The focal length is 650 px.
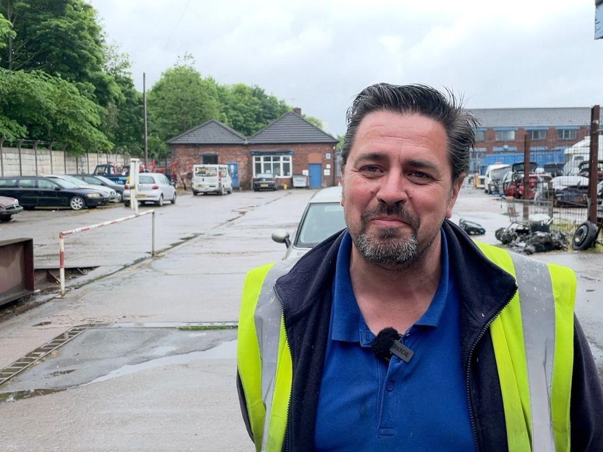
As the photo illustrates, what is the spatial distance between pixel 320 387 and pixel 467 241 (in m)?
0.66

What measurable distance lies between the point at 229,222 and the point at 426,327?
69.8 feet

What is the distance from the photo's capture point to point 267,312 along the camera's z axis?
1.87m

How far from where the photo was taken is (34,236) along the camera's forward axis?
61.6 ft

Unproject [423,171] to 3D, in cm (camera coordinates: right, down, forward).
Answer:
(36, -16, 190)

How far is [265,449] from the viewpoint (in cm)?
182

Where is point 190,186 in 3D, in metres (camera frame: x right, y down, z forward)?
(-8.84, -3.17, 52.50)

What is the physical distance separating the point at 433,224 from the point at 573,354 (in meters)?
0.52

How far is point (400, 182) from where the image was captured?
1.88 meters

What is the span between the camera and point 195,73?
69.2m

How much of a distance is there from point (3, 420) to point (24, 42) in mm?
43083

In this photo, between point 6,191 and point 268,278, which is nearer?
point 268,278

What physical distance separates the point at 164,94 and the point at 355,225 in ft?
227

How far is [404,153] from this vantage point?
6.20 ft

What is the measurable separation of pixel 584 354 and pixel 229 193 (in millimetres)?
43654

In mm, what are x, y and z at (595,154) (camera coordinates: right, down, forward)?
(5582, -1365, 12011)

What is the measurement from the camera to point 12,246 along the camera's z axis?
972cm

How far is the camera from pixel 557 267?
1820 mm

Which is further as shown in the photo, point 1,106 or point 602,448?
point 1,106

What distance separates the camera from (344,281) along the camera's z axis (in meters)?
1.96

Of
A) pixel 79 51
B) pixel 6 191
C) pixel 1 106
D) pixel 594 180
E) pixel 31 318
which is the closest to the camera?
pixel 31 318

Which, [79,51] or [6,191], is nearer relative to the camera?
[6,191]

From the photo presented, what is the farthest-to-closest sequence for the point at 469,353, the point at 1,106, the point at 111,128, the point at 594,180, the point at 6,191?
the point at 111,128 → the point at 1,106 → the point at 6,191 → the point at 594,180 → the point at 469,353
